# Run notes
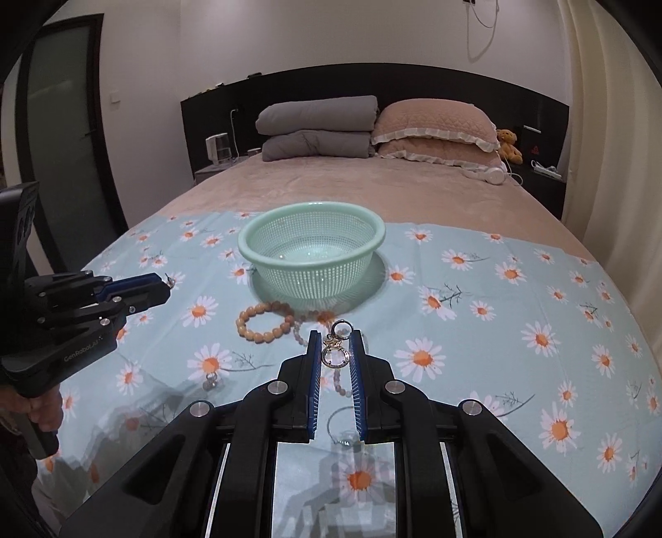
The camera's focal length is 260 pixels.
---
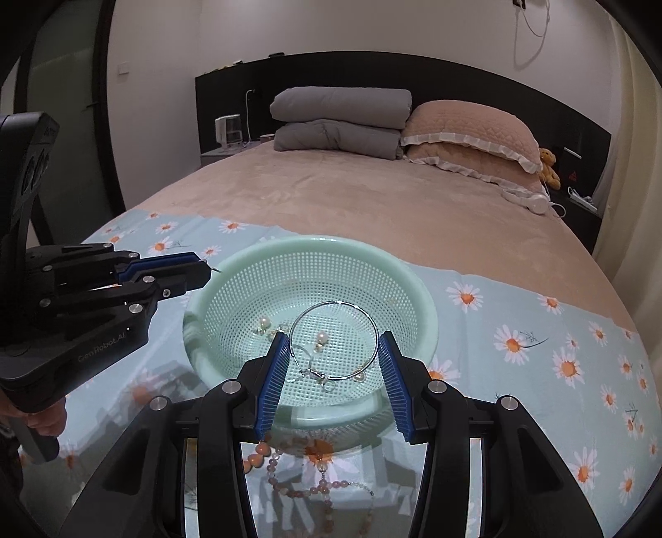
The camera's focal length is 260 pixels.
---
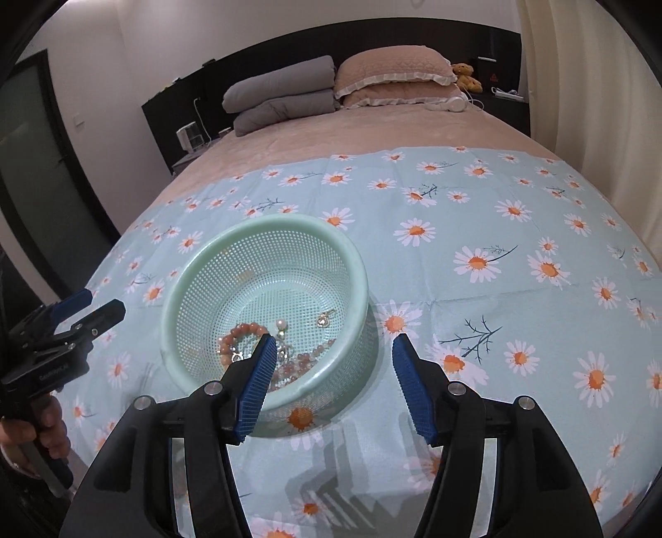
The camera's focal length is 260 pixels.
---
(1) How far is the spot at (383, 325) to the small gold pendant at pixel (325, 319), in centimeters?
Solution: 6.3 cm
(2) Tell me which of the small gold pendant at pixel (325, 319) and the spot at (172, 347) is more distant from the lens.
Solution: the small gold pendant at pixel (325, 319)
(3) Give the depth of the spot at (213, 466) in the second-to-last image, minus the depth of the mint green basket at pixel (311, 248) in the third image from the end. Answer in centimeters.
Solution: -41.0 cm
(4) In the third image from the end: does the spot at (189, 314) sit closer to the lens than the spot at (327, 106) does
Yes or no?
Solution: yes
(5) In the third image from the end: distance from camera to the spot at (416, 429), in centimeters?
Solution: 5.4 cm
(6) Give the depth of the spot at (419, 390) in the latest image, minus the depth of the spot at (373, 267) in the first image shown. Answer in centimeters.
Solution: -32.4 cm
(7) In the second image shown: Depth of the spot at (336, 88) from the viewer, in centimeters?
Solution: 93.7 cm
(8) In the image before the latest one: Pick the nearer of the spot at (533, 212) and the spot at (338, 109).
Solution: the spot at (533, 212)
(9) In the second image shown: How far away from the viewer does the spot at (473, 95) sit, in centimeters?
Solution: 95.1 cm
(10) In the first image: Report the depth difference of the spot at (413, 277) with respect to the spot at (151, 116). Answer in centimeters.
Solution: -99.1 cm
